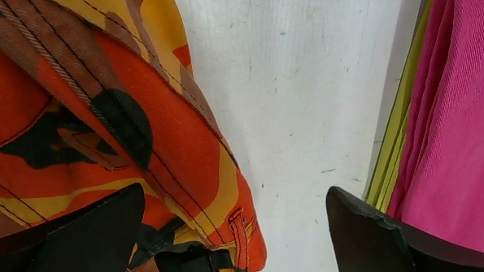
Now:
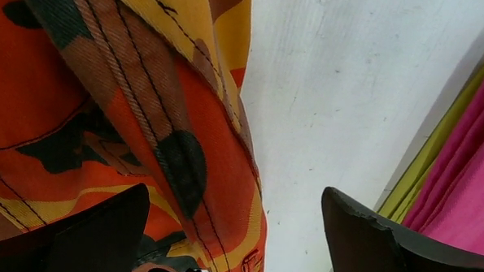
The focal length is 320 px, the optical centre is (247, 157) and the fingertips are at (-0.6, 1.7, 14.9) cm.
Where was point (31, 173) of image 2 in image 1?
[17, 171]
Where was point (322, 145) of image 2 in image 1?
[293, 108]
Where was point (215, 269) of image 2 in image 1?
[201, 230]
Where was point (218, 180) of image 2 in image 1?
[165, 133]
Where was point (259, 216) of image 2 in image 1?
[230, 173]
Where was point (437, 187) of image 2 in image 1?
[418, 124]
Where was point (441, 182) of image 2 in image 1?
[420, 117]
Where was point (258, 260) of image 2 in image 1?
[247, 220]
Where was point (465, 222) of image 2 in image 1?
[456, 149]
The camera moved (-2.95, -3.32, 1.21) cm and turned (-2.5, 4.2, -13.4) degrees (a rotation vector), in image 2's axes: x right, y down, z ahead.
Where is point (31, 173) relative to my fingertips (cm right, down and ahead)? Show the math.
Same point in image 1: (17, 171)
Lens distortion: small
Corrected for the turn = (17, 171) rotated by (2.5, -4.2, 13.4) degrees = (-16, 98)
Shift in y = 98 - 173 = -75 px
Pixels from centre = 98 - 157 = -59 px
Depth = (focal length * move down - pixels from centre * move ahead) / shift = (320 * (-3.32) - (-59) * 1.21) / (-75) = (-1062.4 - (-71.39)) / (-75) = -991.01 / (-75) = 13.2 cm
Right of the camera ~ -9.1 cm
Down from the camera ~ 0.7 cm
Offset = (right, down, depth) - fingertips = (-9.1, 0.7, 13.2) - (-0.6, 1.7, 14.9) = (-8.5, -1.0, -1.7) cm
Between the fingers? no
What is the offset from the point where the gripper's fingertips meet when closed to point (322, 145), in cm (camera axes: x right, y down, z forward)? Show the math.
Same point in image 1: (293, 108)
Lens distortion: small
Corrected for the turn = (293, 108) rotated by (2.5, -4.2, 13.4) degrees = (281, 104)
Shift in x = 281 - 322 = -41 px
Pixels from centre = 281 - 247 = 34 px
Depth = (focal length * move right - pixels from centre * move ahead) / shift = (320 * (-2.95) - 34 * 1.21) / (-41) = (-944 - 41.14) / (-41) = -985.14 / (-41) = 24.0 cm
Right of the camera = (x - centre x) * depth / focal length = (322 - 247) * 24.0 / 320 = 5.6 cm
Down from the camera = (y - centre y) * depth / focal length = (145 - 157) * 24.0 / 320 = -0.9 cm
Offset = (right, down, depth) - fingertips = (5.6, -0.9, 24.0) - (-0.6, 1.7, 14.9) = (6.2, -2.6, 9.1) cm
Between the fingers? no
